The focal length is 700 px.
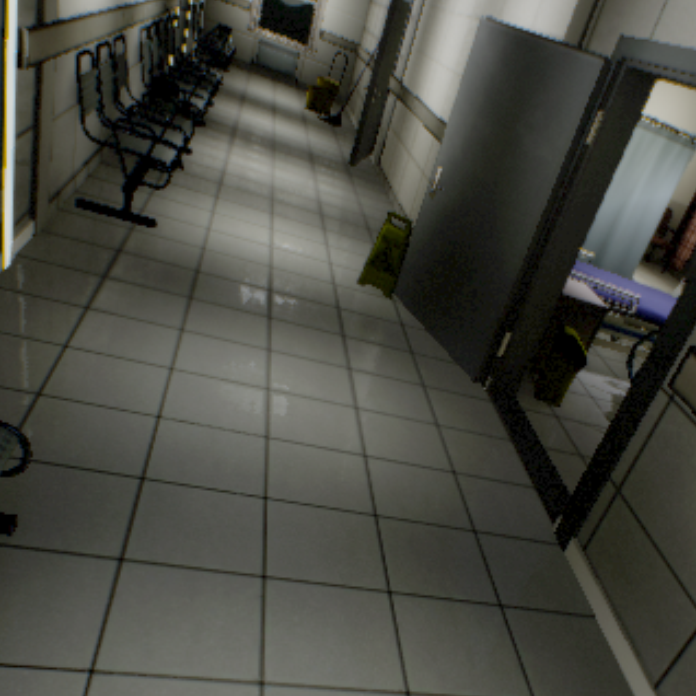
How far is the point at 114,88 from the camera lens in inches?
259

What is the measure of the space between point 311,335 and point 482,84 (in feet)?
6.84

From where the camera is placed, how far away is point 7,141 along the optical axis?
163 inches

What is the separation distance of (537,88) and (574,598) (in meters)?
3.14

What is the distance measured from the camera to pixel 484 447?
4047 millimetres

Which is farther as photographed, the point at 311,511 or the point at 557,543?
the point at 557,543

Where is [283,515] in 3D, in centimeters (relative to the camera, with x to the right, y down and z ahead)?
(-27, 73, 298)

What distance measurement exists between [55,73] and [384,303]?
2.57m

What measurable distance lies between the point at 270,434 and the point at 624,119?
2.66 metres

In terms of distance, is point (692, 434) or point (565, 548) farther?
point (565, 548)

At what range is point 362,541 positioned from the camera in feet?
9.66

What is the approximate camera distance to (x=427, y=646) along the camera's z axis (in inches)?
96.8

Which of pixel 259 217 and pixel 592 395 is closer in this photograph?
pixel 592 395

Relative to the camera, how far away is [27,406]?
10.6ft

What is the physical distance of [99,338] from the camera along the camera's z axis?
13.0 feet

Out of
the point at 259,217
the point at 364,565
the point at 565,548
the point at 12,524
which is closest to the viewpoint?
the point at 12,524

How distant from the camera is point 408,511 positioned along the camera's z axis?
3.24m

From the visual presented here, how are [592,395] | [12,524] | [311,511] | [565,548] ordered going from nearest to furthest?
[12,524], [311,511], [565,548], [592,395]

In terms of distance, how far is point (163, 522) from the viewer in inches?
108

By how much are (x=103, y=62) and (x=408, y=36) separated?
5.51 meters

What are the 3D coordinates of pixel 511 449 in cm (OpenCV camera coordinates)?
(99, 63, 411)

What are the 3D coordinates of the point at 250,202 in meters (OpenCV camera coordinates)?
(-0.87, -1.29, 7.27)

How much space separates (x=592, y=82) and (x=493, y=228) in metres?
1.05
